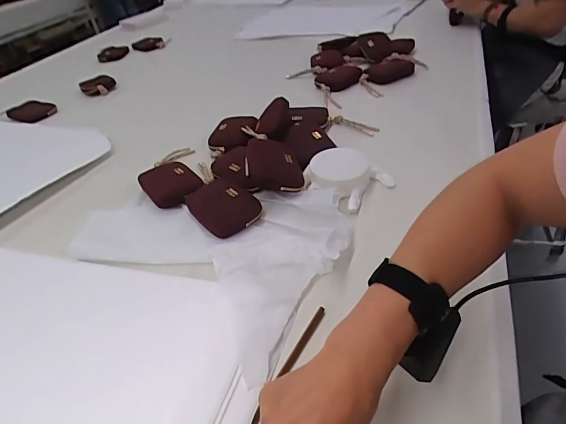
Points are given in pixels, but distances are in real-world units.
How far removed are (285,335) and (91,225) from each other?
0.35 metres

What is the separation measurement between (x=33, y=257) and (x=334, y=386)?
483mm

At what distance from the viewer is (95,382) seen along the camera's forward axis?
0.41m

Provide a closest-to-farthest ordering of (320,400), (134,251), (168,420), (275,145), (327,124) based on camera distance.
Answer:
(320,400), (168,420), (134,251), (275,145), (327,124)

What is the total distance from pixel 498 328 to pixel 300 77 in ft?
2.71

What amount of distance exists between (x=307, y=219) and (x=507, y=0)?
92.6 centimetres

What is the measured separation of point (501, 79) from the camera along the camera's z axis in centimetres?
107.0

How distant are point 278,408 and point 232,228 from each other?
300 mm

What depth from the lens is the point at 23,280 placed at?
1.739 ft

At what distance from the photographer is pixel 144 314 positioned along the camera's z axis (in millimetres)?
454

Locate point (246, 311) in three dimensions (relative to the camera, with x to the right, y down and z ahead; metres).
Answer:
(-0.040, 0.110, 0.429)

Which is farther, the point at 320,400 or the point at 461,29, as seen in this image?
the point at 461,29

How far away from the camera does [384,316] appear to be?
12.08 inches

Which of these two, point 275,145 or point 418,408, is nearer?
point 418,408

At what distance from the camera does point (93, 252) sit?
1.825ft

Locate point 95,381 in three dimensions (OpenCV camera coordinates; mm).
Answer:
(-196, 178, 414)

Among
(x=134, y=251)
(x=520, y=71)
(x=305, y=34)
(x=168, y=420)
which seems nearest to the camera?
(x=168, y=420)

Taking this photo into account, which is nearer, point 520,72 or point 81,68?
point 520,72

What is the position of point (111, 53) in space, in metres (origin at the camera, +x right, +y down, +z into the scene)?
(-0.644, -0.599, 1.486)

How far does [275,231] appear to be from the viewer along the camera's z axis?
0.54 m

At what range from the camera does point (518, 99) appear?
1137 millimetres

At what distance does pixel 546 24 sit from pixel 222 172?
0.92 m

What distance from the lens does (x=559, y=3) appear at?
93.8 cm
